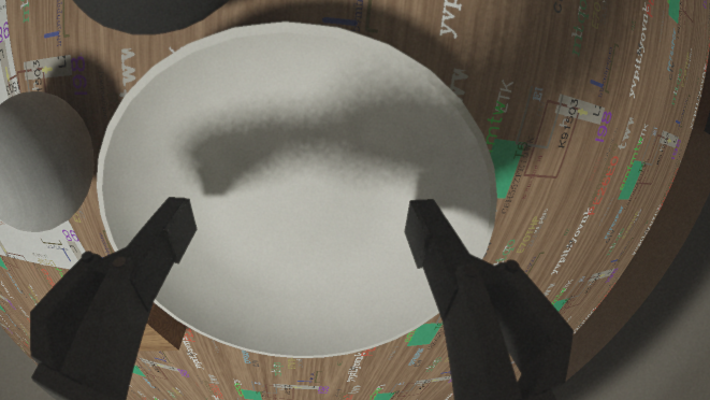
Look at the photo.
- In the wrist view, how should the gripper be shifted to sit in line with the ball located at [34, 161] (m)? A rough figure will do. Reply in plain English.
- Lining the jaws up with the ball located at [34, 161] requires a translation of 0.10 m to the left and 0.04 m up.
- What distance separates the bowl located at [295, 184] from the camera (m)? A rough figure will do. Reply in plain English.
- The bowl appears at a camera distance of 0.14 m.
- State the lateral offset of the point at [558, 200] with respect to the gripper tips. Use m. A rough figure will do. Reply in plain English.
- Compared with the fingertips, the point at [558, 200] sits off to the side by 0.16 m to the right.
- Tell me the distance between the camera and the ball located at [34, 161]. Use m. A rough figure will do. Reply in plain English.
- The picture puts the ball located at [34, 161] at a depth of 0.08 m.
